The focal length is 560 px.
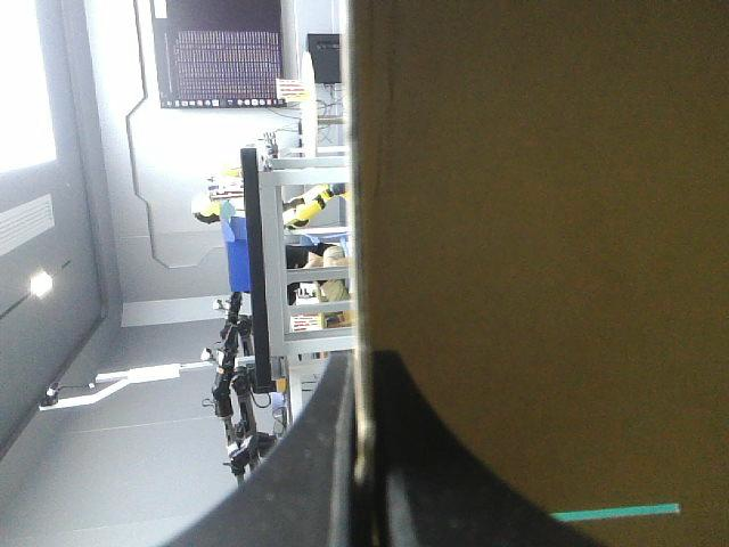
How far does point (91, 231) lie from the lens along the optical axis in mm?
4960

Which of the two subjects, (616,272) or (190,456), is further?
(190,456)

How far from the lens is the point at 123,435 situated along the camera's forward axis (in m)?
4.01

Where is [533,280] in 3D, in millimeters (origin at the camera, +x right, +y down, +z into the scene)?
(43, 9, 139)

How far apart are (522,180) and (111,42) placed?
206.62 inches

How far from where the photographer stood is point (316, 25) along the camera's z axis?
15.581 feet

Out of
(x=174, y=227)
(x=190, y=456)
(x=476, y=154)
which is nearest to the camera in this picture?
(x=476, y=154)

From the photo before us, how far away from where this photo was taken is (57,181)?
4.39 metres

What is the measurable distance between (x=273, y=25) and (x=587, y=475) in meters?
5.26

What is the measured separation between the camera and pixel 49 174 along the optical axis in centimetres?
427.9

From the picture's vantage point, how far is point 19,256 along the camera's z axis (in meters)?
3.90

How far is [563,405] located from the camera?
5.81 inches

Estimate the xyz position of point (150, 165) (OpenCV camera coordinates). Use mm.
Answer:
(-1841, -703, 4986)

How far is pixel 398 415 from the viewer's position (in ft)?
0.29

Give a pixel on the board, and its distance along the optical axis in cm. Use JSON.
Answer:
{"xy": [548, 205], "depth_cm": 13.6}

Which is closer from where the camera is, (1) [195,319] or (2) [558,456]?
(2) [558,456]

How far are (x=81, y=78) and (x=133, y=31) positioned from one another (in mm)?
573

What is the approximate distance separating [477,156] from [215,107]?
16.995 ft
